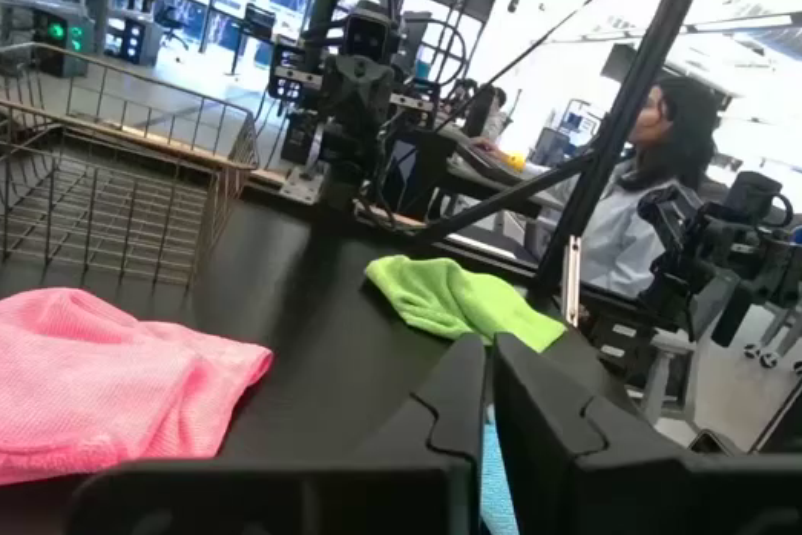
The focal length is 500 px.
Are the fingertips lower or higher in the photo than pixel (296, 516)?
The fingertips are higher in the photo.
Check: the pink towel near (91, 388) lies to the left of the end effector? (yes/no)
yes
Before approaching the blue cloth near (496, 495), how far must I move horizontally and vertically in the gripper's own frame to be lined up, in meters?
The gripper should go 0.019 meters right and 0.163 meters down.
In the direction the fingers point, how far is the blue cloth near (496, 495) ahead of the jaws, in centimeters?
12.7 centimeters ahead.
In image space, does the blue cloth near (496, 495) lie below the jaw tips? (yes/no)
Yes.
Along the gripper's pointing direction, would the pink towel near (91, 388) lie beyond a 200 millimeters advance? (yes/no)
no
